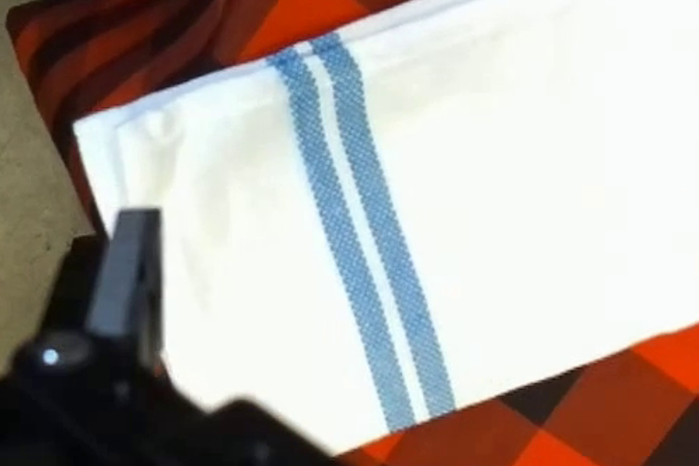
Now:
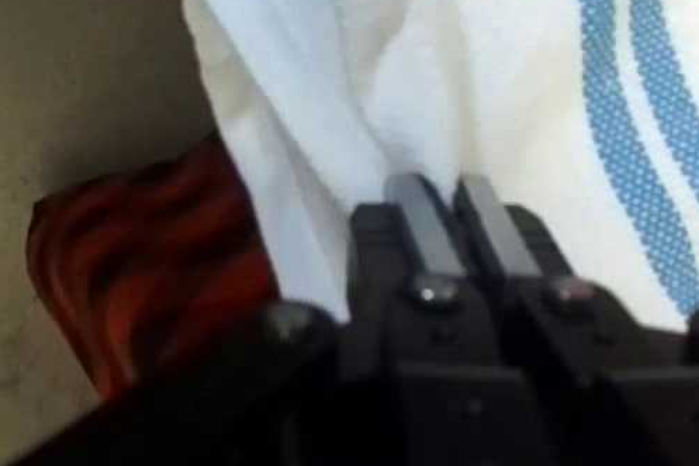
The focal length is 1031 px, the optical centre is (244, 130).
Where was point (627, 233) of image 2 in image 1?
out of view
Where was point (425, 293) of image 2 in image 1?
on the gripper
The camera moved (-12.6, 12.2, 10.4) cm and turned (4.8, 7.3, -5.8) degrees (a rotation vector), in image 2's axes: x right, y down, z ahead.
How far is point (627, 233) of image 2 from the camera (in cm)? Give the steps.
Match in image 1: out of view, so can't triangulate
Depth ≈ 21.3 cm
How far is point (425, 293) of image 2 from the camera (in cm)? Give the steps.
Match in image 1: it moves with the camera, so can't triangulate
Depth ≈ 12.8 cm
